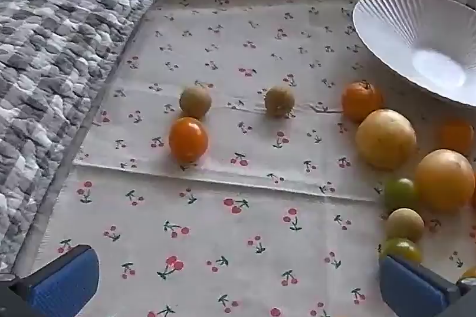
The yellow fruit near (x=385, y=138) width?
Answer: 48 mm
camera to the yellow fruit near (x=385, y=138) distance pls
Answer: 338 mm
What depth would a depth sensor at the camera report for the bedsheet near (x=230, y=257)?
Answer: 291 mm
what depth is the white ribbed plate at
Answer: 472 mm
How far are the bedsheet near (x=230, y=257) and the yellow fruit near (x=385, y=138) from each other?
Answer: 155 mm
